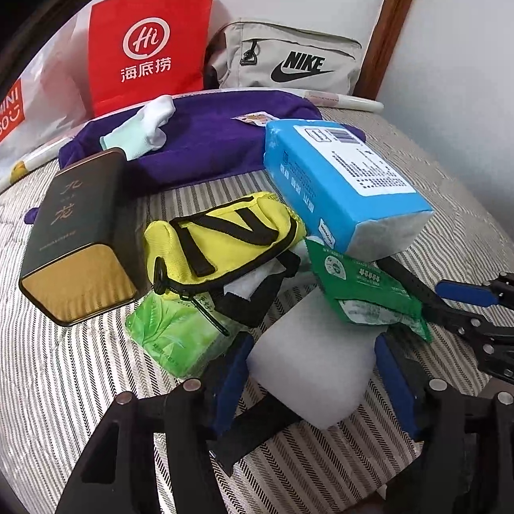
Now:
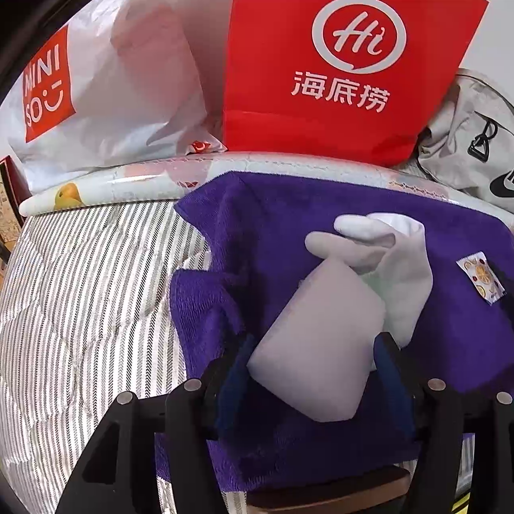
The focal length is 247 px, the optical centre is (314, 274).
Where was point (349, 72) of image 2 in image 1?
[146, 58]
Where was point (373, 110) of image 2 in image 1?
[165, 70]
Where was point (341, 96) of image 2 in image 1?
[146, 71]
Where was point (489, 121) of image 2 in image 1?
[254, 41]
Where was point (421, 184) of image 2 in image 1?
[199, 92]
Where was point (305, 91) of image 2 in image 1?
[128, 77]
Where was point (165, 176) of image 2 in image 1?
[65, 137]
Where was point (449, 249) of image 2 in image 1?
[225, 114]
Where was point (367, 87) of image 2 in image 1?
[157, 60]
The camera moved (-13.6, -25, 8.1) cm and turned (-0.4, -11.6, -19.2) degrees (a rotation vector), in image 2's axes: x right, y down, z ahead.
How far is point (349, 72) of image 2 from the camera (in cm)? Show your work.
Same point in image 1: (146, 58)
Lens distortion: too large to triangulate
Depth by eye: about 17.0 cm
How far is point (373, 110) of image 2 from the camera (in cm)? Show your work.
Same point in image 1: (165, 70)
Lens distortion: too large to triangulate
Depth by eye: about 20.9 cm
